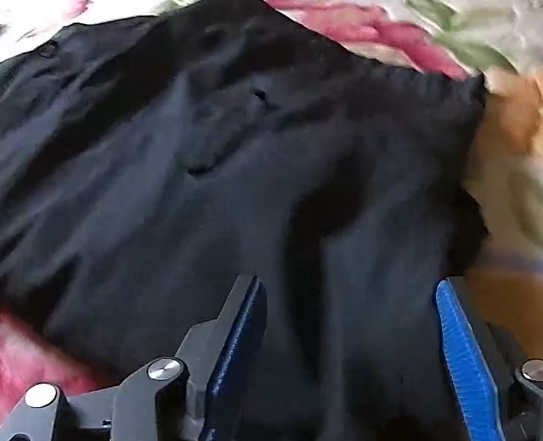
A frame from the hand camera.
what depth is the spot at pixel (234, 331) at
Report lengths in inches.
About 3.8 in.
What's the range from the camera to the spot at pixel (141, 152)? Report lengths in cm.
25.9 cm, roughly.
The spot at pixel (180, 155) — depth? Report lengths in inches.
Roughly 9.7 in from the viewpoint.
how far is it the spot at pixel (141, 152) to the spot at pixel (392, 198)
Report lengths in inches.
It's about 5.8 in.
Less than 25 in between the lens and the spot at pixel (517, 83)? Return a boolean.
true
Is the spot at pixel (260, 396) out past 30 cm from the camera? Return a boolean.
false
